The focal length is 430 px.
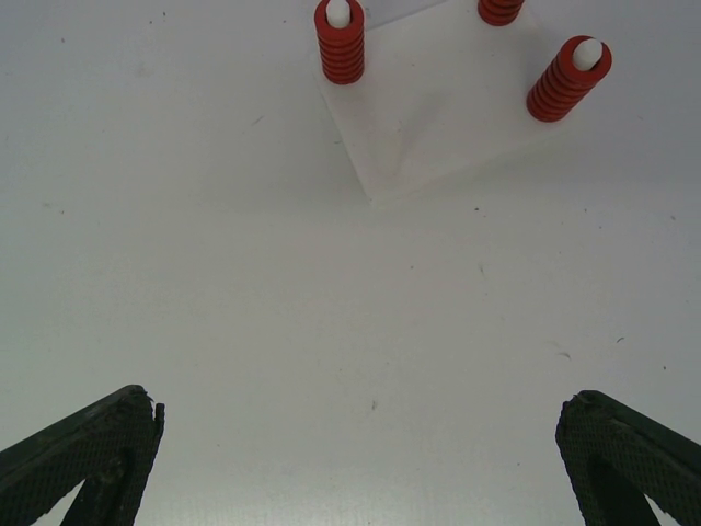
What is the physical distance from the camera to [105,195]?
1.012 feet

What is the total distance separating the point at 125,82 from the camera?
1.058ft

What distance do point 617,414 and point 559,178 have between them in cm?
26.5

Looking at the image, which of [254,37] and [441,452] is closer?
[441,452]

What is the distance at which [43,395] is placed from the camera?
0.287 m

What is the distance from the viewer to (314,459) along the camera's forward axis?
277mm

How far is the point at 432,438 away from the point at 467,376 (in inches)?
1.83

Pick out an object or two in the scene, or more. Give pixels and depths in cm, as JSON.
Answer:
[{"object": "flat white plate", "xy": [438, 110], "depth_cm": 30.0}]

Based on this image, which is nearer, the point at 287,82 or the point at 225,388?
the point at 225,388

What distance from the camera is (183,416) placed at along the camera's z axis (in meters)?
0.283

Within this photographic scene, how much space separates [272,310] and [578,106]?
0.266 m

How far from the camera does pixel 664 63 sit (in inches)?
12.44

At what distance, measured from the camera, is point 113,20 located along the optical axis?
33.1 cm

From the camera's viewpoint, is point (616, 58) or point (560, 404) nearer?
point (560, 404)

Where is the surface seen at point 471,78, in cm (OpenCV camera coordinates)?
(8.5, -13.3, 30.3)

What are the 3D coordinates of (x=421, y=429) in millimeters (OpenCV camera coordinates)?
(45, 107, 279)

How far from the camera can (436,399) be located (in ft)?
0.925

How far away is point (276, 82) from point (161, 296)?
177mm
